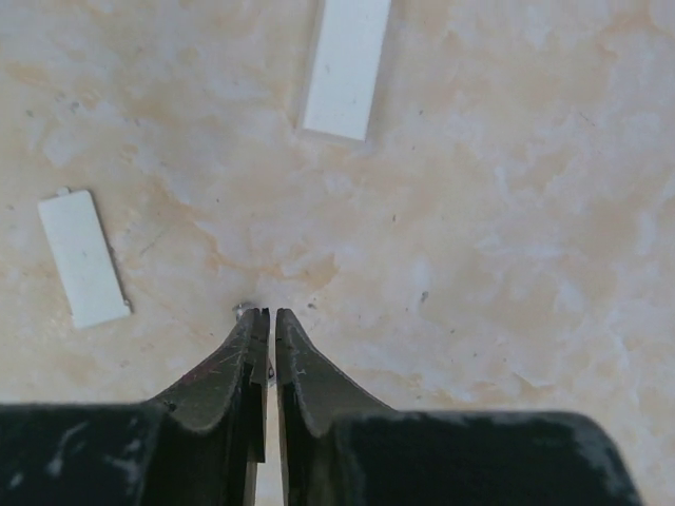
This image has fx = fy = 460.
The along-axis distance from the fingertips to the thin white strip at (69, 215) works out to 0.068 meters.
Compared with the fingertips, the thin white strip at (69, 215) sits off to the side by 0.093 meters left.
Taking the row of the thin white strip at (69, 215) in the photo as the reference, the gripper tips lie below it.
